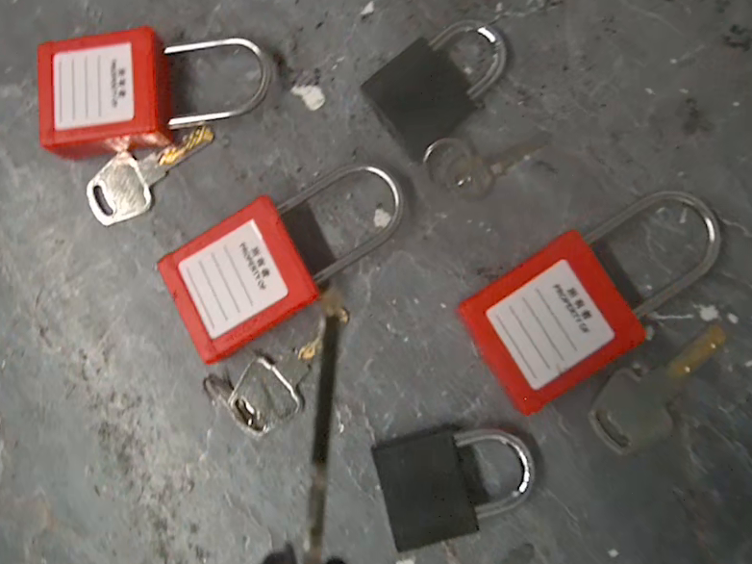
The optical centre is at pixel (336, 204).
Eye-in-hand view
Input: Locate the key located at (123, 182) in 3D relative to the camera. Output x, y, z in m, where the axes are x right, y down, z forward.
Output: (-0.070, -0.012, 0.250)
